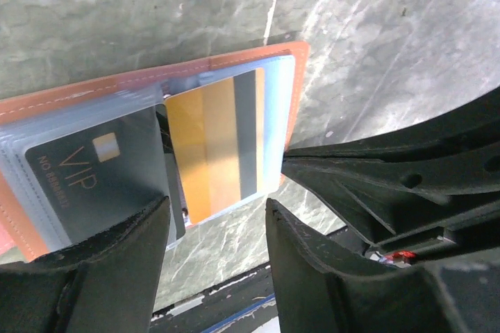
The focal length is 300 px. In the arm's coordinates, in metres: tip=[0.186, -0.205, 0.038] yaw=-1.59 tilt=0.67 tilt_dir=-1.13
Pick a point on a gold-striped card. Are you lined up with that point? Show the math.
Gold-striped card: at (223, 142)
Where the gripper would land, going straight down: (196, 183)
Error right in the image ≈ 0.019 m
Error up in the image ≈ 0.020 m
Image right, in the arm's axes = (cos(yaw), sin(yaw)) = (cos(-1.59), sin(-1.59)) = (-0.019, -1.000)
Image up, in the arm's axes = (-sin(yaw), cos(yaw)) = (1.000, -0.019)
Move = error right * image right + error up * image up = 0.019 * (-0.019, -1.000) + 0.020 * (1.000, -0.019) = (0.020, -0.019) m
Goal = tip + move = (0.186, -0.205) + (0.020, -0.019) = (0.206, -0.224) m
Distance to move = sqrt(0.020^2 + (-0.019)^2) = 0.028 m
Lined up (within 0.02 m)? 0.028 >= 0.02, so no
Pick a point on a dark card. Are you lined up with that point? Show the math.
Dark card: at (94, 177)
Where the gripper would land, going straight down: (196, 183)
Error right in the image ≈ -0.049 m
Error up in the image ≈ 0.031 m
Image right, in the arm's axes = (cos(yaw), sin(yaw)) = (cos(-1.59), sin(-1.59)) = (-0.019, -1.000)
Image up, in the arm's axes = (-sin(yaw), cos(yaw)) = (1.000, -0.019)
Move = error right * image right + error up * image up = -0.049 * (-0.019, -1.000) + 0.031 * (1.000, -0.019) = (0.032, 0.048) m
Goal = tip + move = (0.186, -0.205) + (0.032, 0.048) = (0.218, -0.157) m
Distance to move = sqrt(0.032^2 + 0.048^2) = 0.058 m
Lined up (within 0.02 m)? 0.058 >= 0.02, so no
